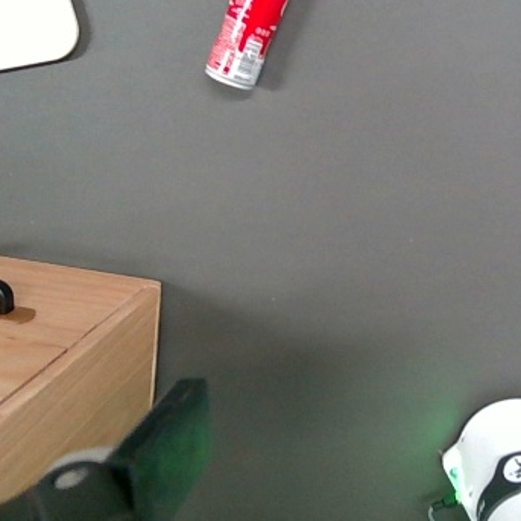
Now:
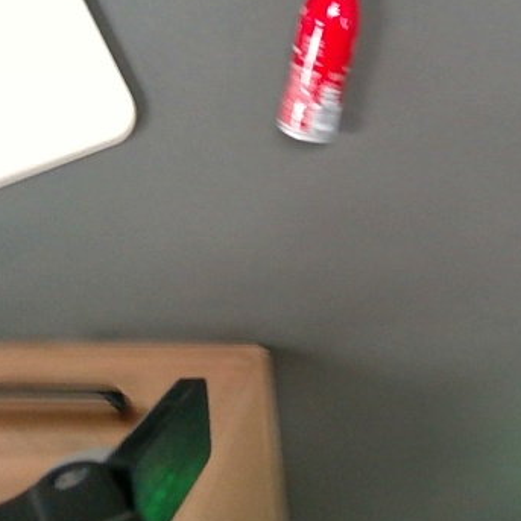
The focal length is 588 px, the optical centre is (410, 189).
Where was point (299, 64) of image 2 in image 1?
[232, 16]
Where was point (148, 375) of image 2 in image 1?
[39, 283]
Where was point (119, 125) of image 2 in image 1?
[60, 45]
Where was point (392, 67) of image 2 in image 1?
[316, 36]
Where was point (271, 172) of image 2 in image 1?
[192, 113]
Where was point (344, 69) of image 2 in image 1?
[271, 27]
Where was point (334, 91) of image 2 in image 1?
[258, 44]
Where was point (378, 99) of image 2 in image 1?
[300, 62]
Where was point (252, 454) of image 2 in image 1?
[123, 372]
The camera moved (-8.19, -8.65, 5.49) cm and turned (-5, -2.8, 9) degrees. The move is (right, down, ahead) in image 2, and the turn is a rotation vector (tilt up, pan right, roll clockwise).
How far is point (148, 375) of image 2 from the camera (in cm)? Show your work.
Match in image 1: (39, 283)
Lens distortion: small
Corrected for the turn = (39, 283) rotated by (5, 2.8, -9) degrees = (97, 281)
Disparity in y = 281 - 375 = -94 px
Pixels from centre = 281 - 189 = 92 px
Depth = (focal length × move down - pixels from centre × move ahead) / disparity = (588 × (-8.65) - 92 × 5.49) / (-94) = (-5086.2 - 505.08) / (-94) = -5591.28 / (-94) = 59.5 cm
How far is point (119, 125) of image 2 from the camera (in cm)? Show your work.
Match in image 1: (60, 45)
Lens distortion: small
Corrected for the turn = (60, 45) rotated by (5, 2.8, -9) degrees = (69, 49)
Disparity in y = 49 - 125 = -76 px
Pixels from centre = 49 - 189 = -140 px
Depth = (focal length × move down - pixels from centre × move ahead) / disparity = (588 × (-8.65) - (-140) × 5.49) / (-76) = (-5086.2 - (-768.6)) / (-76) = -4317.6 / (-76) = 56.8 cm
